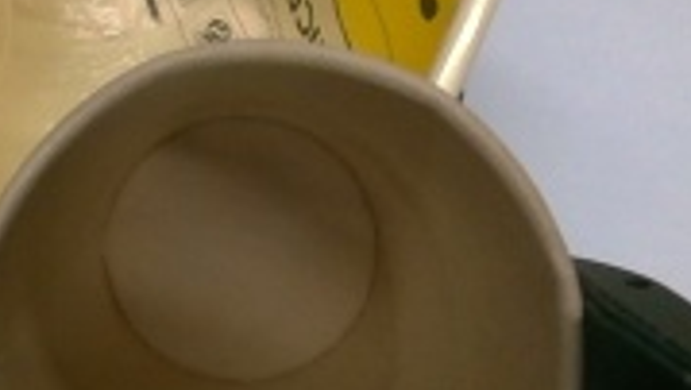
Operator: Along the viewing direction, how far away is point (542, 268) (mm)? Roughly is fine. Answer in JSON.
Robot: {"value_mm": 93}
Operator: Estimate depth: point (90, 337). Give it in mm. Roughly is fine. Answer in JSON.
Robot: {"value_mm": 145}
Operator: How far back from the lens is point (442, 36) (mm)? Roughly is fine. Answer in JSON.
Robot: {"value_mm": 249}
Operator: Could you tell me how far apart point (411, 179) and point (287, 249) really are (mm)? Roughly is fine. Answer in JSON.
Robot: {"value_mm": 54}
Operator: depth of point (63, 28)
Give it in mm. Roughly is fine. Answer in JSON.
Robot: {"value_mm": 347}
